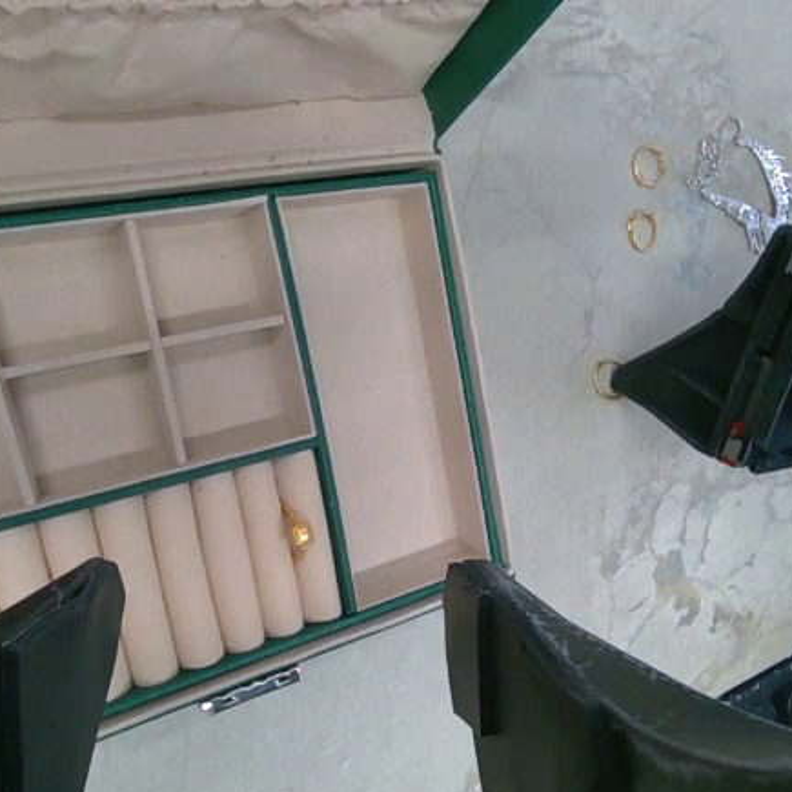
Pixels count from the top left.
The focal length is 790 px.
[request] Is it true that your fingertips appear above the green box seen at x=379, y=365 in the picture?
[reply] no
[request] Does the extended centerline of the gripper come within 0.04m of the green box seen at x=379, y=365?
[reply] no
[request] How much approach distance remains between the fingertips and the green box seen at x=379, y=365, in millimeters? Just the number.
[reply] 143
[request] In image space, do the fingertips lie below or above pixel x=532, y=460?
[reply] below
